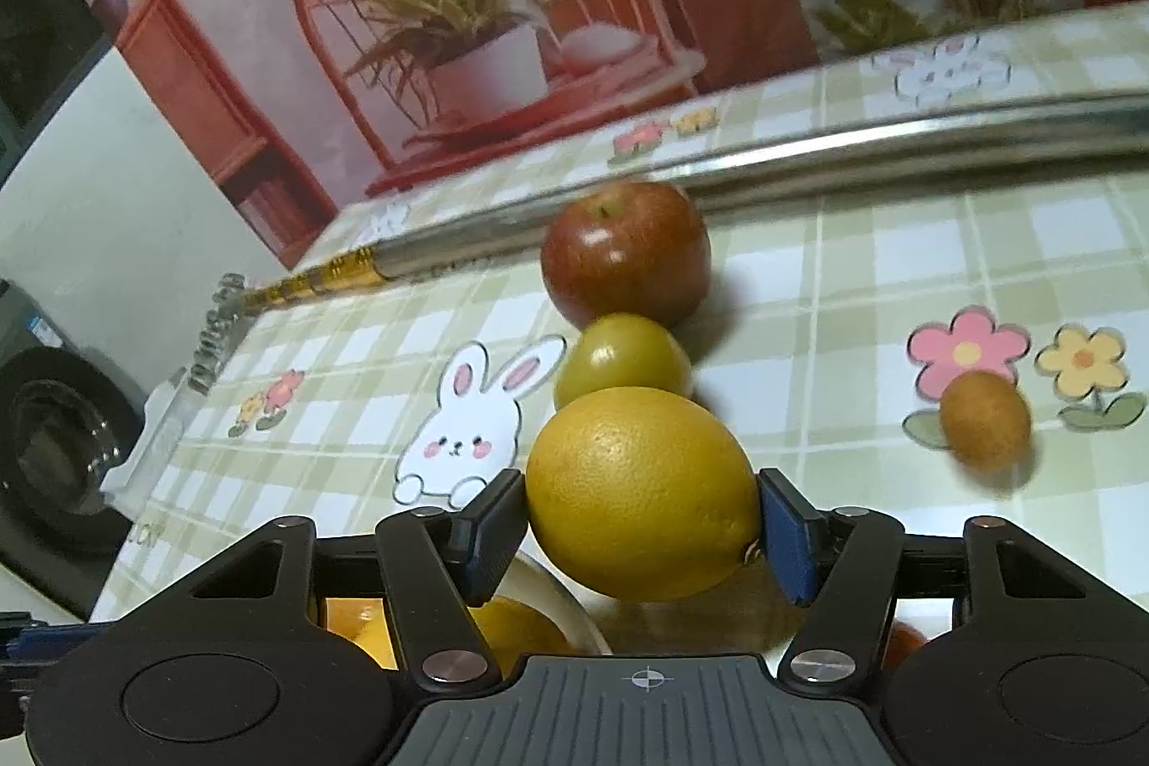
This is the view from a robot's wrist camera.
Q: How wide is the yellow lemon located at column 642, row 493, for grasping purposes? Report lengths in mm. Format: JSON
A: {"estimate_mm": 48}
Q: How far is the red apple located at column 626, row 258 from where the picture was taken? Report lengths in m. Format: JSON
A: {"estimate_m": 0.225}
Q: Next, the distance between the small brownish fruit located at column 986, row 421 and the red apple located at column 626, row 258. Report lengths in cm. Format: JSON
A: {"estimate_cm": 13.4}
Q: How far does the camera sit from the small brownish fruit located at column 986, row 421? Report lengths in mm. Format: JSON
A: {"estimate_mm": 147}
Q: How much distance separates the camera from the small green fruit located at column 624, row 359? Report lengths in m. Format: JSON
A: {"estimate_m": 0.198}
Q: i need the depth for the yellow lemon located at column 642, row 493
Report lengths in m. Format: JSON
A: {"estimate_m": 0.118}
